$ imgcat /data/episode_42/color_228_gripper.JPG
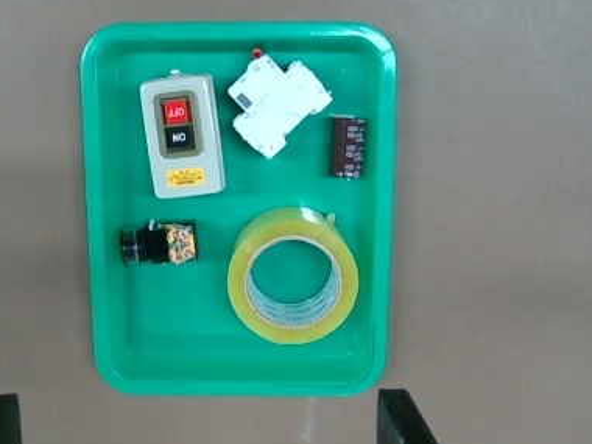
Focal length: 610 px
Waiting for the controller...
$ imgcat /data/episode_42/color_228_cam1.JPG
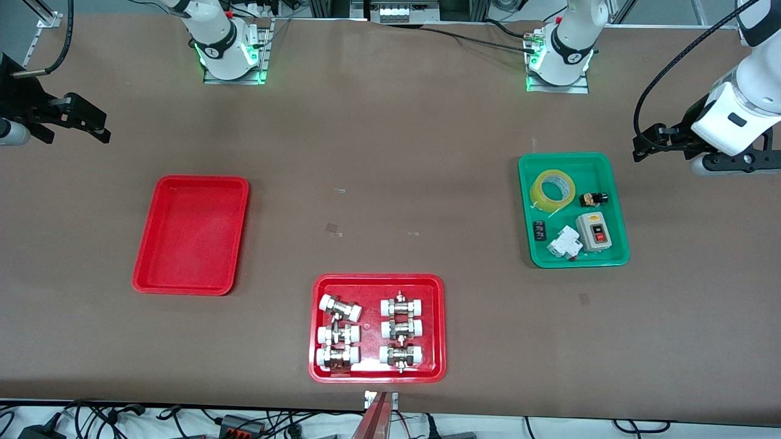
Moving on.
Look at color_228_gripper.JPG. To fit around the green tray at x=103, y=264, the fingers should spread 10.4 inches.
